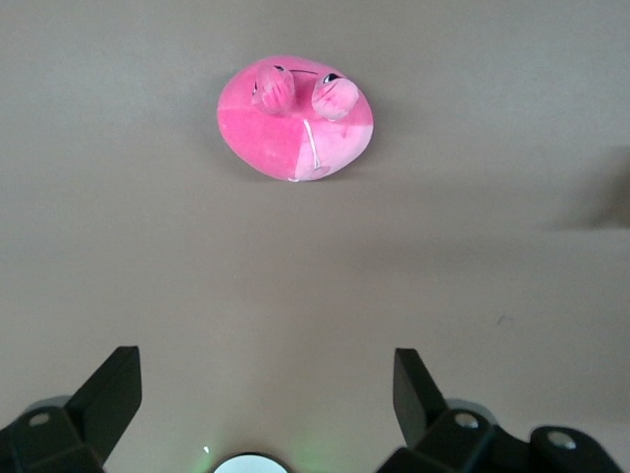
In the tool frame, the up-or-down offset from the tool line to the pink toy is 136 mm up.
In the photo, the pink toy is found to the right of the gripper.
The axial distance from the jaws to the pink toy is 314 mm.
